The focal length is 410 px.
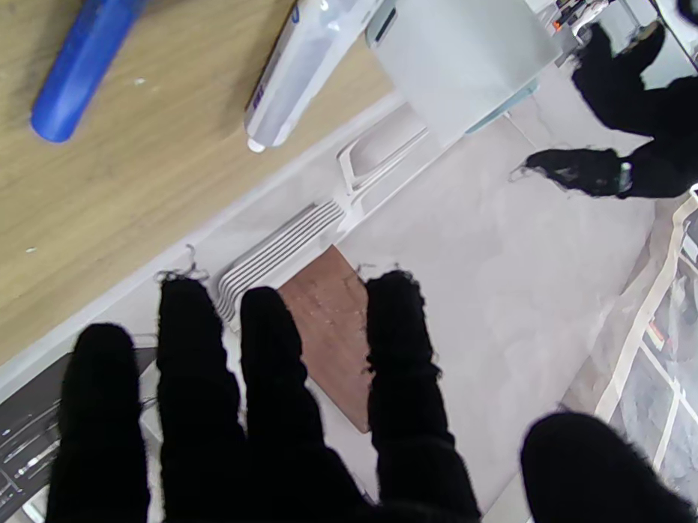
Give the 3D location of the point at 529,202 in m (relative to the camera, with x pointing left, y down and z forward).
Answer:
(-0.376, -0.122, 0.872)

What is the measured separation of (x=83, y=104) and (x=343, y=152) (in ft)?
1.735

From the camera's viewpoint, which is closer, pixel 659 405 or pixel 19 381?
pixel 19 381

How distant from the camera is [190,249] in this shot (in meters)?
0.549

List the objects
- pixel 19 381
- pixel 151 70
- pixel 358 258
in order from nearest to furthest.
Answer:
pixel 151 70, pixel 19 381, pixel 358 258

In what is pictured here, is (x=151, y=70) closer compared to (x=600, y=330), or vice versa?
(x=151, y=70)

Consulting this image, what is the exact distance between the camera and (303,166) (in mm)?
641

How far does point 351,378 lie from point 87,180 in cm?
48.9

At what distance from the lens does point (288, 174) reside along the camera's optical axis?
2.071 ft

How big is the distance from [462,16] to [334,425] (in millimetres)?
537

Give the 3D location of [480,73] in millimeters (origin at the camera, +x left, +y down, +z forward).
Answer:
(-89, -127, 283)

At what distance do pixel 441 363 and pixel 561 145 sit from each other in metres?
0.588

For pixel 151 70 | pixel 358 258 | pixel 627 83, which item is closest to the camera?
pixel 151 70

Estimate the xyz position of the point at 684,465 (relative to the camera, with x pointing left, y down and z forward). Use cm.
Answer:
(-67.6, 41.2, 83.6)

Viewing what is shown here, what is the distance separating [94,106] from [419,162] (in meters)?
0.616

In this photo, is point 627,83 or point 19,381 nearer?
point 627,83

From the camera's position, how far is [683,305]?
3.186ft

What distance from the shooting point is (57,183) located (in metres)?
0.205

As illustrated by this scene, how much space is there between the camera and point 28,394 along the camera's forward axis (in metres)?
0.509

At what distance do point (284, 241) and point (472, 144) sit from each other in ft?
1.502

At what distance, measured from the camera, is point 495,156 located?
862 mm

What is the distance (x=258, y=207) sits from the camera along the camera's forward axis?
0.617m

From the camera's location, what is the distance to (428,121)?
33.1cm
